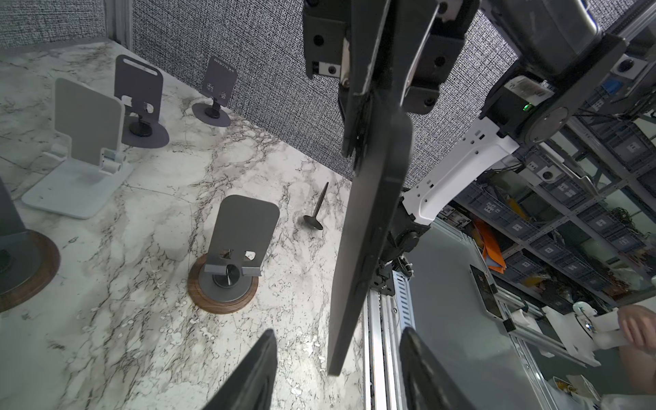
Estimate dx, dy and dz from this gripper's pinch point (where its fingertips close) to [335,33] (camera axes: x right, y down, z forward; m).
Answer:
(-0.001, -0.152, 0.045)

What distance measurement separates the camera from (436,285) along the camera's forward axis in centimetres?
61.4

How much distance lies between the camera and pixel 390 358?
0.248 ft

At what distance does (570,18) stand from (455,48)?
0.215 metres

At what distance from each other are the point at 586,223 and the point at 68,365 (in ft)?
10.829

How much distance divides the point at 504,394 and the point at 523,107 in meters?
0.545

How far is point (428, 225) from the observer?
0.460 m

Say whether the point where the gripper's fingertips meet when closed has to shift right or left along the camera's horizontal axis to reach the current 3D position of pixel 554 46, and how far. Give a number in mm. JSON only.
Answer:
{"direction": "right", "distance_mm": 244}

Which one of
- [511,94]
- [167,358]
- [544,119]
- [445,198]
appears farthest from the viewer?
[445,198]

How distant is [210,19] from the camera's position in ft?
1.850

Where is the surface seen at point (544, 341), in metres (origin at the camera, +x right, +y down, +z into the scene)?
(0.630, 0.374, 0.698)

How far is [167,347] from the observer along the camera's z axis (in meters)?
0.259

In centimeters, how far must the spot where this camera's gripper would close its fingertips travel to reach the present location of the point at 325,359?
29.6

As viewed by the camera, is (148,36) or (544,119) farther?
(148,36)

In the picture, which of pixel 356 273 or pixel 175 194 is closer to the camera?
pixel 356 273

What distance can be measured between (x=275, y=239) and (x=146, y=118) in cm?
29.0

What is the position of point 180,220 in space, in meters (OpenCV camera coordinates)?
(-0.247, 0.015, 0.359)

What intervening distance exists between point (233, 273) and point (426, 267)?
0.509 metres

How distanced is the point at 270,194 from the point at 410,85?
0.395 metres

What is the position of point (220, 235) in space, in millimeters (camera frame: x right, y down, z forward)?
(-139, 28, 271)

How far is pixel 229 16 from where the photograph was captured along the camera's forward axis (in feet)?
1.832

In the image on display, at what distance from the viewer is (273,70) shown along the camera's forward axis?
0.623m

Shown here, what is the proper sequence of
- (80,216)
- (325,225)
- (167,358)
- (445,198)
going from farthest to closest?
1. (325,225)
2. (445,198)
3. (80,216)
4. (167,358)

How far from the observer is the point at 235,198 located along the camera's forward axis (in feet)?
0.842

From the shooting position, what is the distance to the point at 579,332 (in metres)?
0.746

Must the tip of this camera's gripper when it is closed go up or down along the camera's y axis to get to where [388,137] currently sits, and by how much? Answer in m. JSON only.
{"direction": "up", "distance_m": 0.071}

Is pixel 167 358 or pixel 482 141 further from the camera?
pixel 482 141
